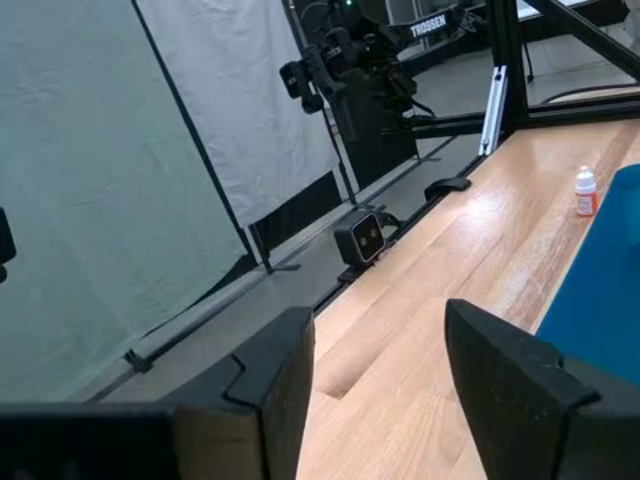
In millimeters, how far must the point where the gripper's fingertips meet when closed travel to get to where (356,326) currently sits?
282

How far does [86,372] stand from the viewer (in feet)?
5.026

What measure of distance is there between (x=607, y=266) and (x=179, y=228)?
5.224 feet

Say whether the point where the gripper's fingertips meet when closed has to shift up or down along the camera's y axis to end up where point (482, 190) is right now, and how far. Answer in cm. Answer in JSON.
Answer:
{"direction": "up", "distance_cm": 8.5}

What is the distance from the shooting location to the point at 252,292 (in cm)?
193.1

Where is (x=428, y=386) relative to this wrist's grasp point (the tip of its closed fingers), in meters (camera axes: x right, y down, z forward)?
(0.060, 0.082, 0.186)

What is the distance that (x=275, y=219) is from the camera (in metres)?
2.031

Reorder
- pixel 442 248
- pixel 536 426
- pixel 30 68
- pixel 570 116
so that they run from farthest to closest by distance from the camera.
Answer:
pixel 30 68, pixel 570 116, pixel 442 248, pixel 536 426

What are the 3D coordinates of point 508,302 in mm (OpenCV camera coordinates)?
(154, 51, 346)

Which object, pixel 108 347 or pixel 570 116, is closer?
pixel 570 116

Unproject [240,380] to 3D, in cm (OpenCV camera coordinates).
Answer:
(-1.2, 2.1, 6.4)

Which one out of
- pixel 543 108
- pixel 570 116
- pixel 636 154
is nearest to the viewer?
pixel 636 154

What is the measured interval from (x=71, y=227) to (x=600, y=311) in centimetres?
155.5

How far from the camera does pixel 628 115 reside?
0.614 m

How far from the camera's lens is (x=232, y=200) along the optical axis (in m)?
1.860

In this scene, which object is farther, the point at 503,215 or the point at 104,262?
the point at 104,262

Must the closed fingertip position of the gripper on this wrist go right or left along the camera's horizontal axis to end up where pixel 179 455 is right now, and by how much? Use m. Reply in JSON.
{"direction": "left", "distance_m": 0.027}

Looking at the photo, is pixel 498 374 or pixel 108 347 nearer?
pixel 498 374

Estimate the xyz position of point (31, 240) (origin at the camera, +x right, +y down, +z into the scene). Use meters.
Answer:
(-0.909, 0.002, 1.392)

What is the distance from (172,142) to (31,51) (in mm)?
495

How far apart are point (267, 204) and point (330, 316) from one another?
63.51 inches

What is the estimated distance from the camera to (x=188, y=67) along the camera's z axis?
1680mm

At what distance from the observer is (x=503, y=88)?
69.6cm

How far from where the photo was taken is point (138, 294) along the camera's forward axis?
1624 millimetres

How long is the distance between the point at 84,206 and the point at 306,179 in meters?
0.989

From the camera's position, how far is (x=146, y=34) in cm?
153.4

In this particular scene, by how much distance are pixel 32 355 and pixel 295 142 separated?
133.0 centimetres
